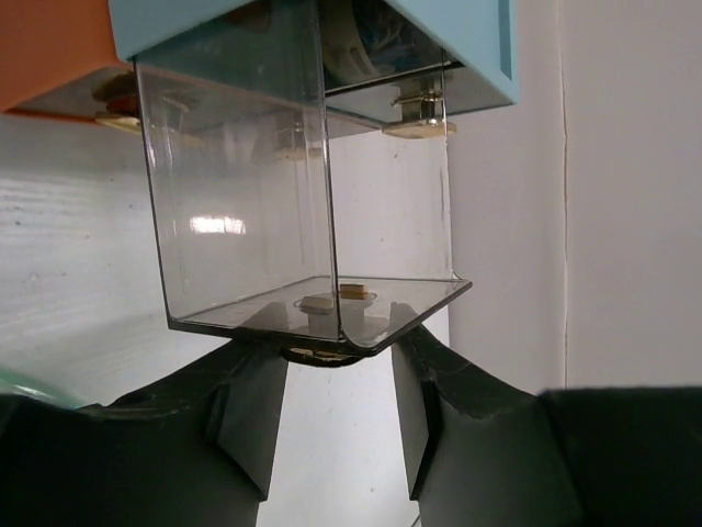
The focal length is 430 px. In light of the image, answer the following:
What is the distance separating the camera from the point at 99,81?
12.5cm

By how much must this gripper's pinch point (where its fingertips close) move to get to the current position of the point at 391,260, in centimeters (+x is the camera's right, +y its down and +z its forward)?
(4.2, -2.5, 26.8)

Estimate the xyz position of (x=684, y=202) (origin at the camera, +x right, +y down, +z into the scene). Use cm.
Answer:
(34.4, -7.0, 44.1)

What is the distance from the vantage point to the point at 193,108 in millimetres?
96

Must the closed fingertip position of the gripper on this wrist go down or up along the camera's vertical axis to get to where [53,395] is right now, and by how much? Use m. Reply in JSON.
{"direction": "down", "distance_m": 0.031}

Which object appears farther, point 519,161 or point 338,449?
point 519,161

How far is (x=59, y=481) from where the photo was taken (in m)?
0.040

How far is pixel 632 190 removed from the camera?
1.517ft

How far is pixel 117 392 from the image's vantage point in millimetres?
187

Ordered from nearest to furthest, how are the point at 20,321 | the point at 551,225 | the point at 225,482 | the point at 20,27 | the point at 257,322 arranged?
the point at 225,482 → the point at 257,322 → the point at 20,27 → the point at 20,321 → the point at 551,225

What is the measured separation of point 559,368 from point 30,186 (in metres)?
0.535

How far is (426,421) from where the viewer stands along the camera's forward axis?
7.3cm

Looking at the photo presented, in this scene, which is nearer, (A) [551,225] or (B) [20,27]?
(B) [20,27]

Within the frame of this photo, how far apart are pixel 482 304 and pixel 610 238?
16.4 cm

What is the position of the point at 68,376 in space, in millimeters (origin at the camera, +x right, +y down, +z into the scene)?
(-114, 42, 170)

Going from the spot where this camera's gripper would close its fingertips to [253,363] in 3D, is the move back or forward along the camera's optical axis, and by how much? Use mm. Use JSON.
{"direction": "back", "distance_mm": 52}

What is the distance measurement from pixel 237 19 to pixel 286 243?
48 mm

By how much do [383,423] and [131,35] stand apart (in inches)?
14.44

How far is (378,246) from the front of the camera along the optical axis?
0.397 meters

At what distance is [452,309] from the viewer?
571 mm

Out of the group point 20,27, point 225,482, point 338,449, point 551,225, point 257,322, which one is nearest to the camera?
point 225,482

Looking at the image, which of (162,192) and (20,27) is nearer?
(162,192)

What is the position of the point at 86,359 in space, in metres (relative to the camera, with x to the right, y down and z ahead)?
(-0.111, 0.037, 0.175)

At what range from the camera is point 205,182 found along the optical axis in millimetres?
97

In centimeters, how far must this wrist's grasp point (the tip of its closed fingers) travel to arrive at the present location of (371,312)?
3.4

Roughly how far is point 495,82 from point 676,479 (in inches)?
6.82

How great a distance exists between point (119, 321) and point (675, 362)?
1.744ft
